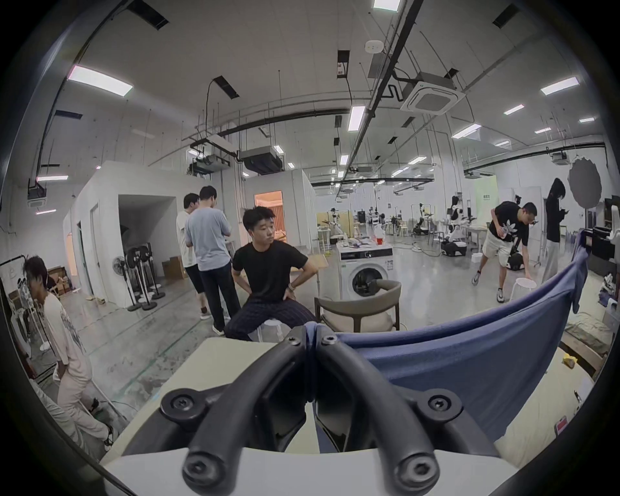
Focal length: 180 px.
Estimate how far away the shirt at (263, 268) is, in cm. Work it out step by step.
Actual size ~ 49.1 cm
Endpoints: (236, 251), (288, 284)
Size in the image = sqrt((288 - 236)**2 + (284 - 251)**2) = 62 px
Distance = focal length * actual size / size in the image = 180 * 49.1 / 62 = 142.5 cm
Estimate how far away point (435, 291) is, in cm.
238.6
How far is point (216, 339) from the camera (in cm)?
94.9
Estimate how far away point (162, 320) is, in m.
2.13
